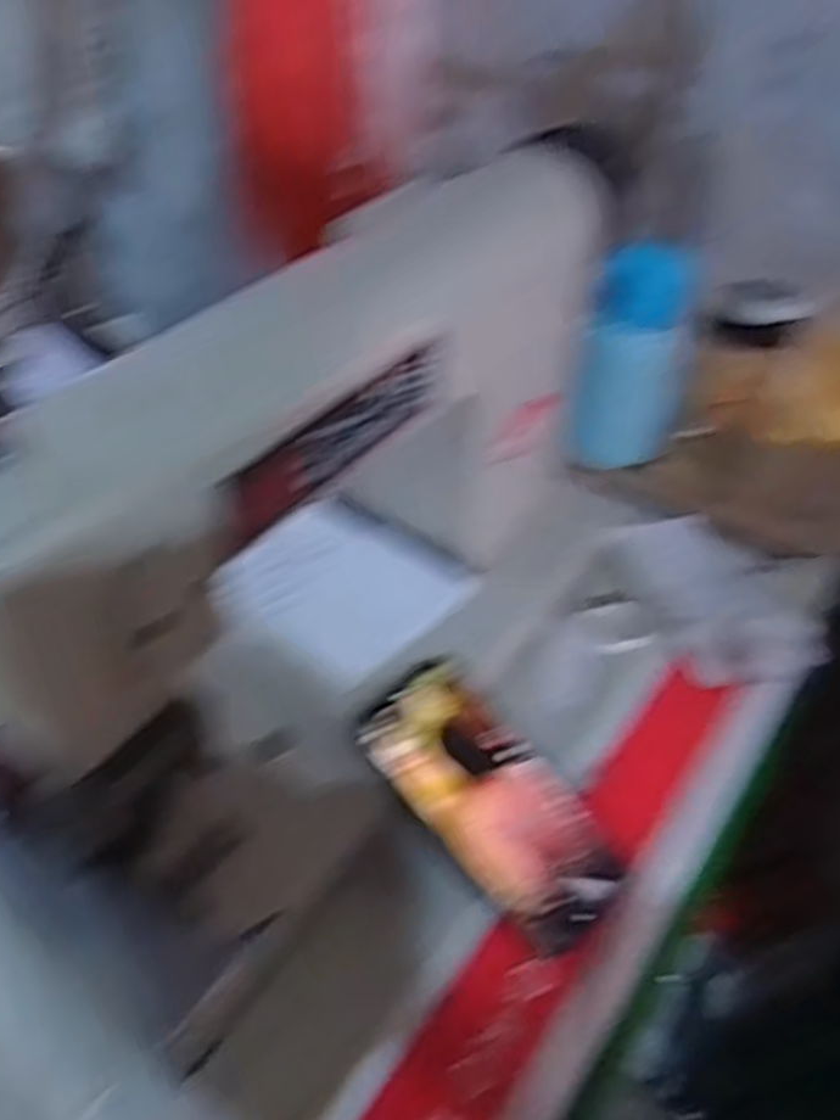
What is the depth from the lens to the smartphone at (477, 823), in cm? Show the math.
Edge pixels: (386, 692), (599, 918)
Real size across the view: about 17.9 cm
Apparent size = sqrt((599 - 386)^2 + (918 - 692)^2) = 311 px
Focal length: about 890 px
Depth = focal length * real size / apparent size = 890 * 17.9 / 311 = 51.2 cm
